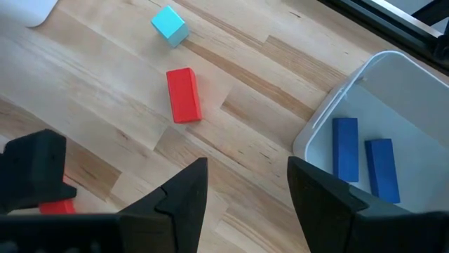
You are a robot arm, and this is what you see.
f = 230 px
<question>For alignment with the small red block at (61, 207), how should the TCP move across and up or down in its own frame? (Unit: millimeters) A rough figure will do. Use a full sentence.</question>
<answer>Aligning the claw with the small red block at (61, 207) in the gripper frame takes 215 mm left and 131 mm down.</answer>
<question>Give me the side offset to the purple-blue block at (377, 147), measured from the fingertips. (Unit: millimeters) A rough figure will do. Use a full sentence.</question>
<answer>The horizontal offset in the image from the tool tip to the purple-blue block at (377, 147) is 168 mm right.</answer>
<question>Determine whether the teal block at (167, 22) is within 100 mm of the end-effector fingertips.</question>
<answer>no</answer>
<question>What's the distance from my viewpoint to the purple-blue block at (377, 147)? (Unit: millimeters) A rough figure will do. Use a full sentence.</question>
<answer>The estimated depth of the purple-blue block at (377, 147) from the camera is 271 mm.</answer>
<question>How deep is the small red block at (61, 207) relative to the fingertips, in the gripper's pointing direction? (Unit: millimeters) A rough figure will do. Use a full sentence.</question>
<answer>Depth-wise, along the approach, the small red block at (61, 207) lies in front of the fingers by 125 mm.</answer>
